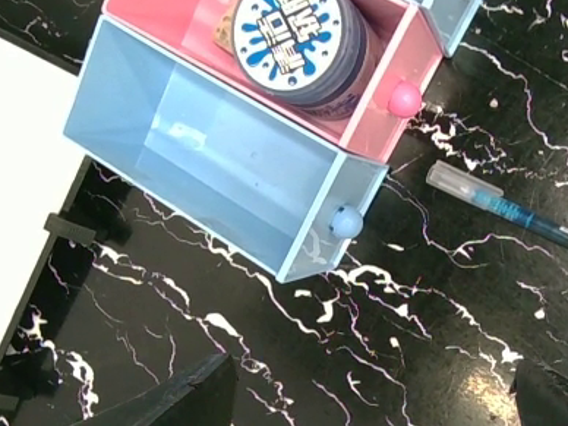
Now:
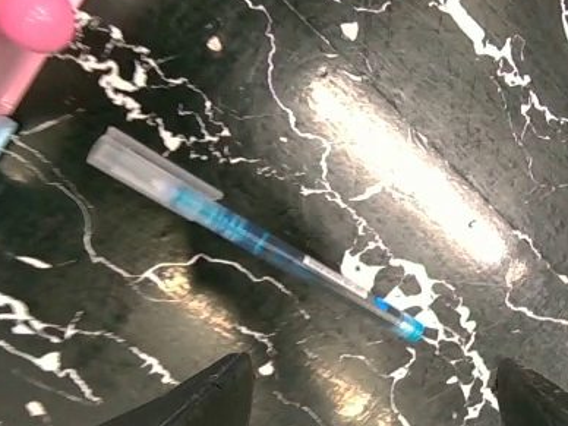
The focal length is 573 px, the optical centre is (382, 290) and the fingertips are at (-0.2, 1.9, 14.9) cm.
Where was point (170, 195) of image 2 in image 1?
[471, 195]
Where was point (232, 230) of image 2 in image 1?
[510, 213]
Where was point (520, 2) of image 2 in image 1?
out of view
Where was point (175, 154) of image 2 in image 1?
[474, 172]
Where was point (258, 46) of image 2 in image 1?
[520, 98]
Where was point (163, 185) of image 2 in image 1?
[467, 189]
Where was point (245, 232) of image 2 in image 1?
[518, 213]
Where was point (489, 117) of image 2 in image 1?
out of view
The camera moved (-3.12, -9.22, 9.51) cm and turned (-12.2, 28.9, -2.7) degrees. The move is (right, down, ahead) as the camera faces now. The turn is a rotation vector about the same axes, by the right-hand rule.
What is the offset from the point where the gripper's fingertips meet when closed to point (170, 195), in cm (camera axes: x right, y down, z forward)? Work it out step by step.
Match in image 1: (471, 195)
Lens distortion: small
Corrected for the turn = (471, 195) rotated by (12.2, -28.9, 2.7) degrees = (176, 49)
Shift in y = 49 - 195 = -146 px
Pixels from centre = 49 - 290 = -241 px
Depth = (focal length · move down - pixels from centre · move ahead) / shift = (573 · (-9.22) - (-241) · 9.51) / (-146) = (-5283.06 - (-2291.91)) / (-146) = -2991.15 / (-146) = 20.5 cm
Right of the camera = (x - centre x) · depth / focal length = (170 - 382) · 20.5 / 573 = -7.6 cm
Down from the camera = (y - centre y) · depth / focal length = (195 - 290) · 20.5 / 573 = -3.4 cm
From the fingertips = (right, down, depth) - fingertips = (-7.6, -3.4, 20.5) - (-0.2, 1.9, 14.9) = (-7.4, -5.3, 5.6) cm
Between the fingers? no
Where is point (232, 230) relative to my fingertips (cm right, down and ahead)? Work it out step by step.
Match in image 1: (510, 213)
Lens distortion: small
Corrected for the turn = (510, 213) rotated by (12.2, -28.9, 2.7) degrees = (219, 78)
Shift in y = 78 - 230 = -152 px
Pixels from centre = 78 - 290 = -212 px
Depth = (focal length · move down - pixels from centre · move ahead) / shift = (573 · (-9.22) - (-212) · 9.51) / (-152) = (-5283.06 - (-2016.12)) / (-152) = -3266.94 / (-152) = 21.5 cm
Right of the camera = (x - centre x) · depth / focal length = (232 - 382) · 21.5 / 573 = -5.6 cm
Down from the camera = (y - centre y) · depth / focal length = (230 - 290) · 21.5 / 573 = -2.3 cm
From the fingertips = (right, down, depth) - fingertips = (-5.6, -2.3, 21.5) - (-0.2, 1.9, 14.9) = (-5.4, -4.2, 6.6) cm
Between the fingers? no
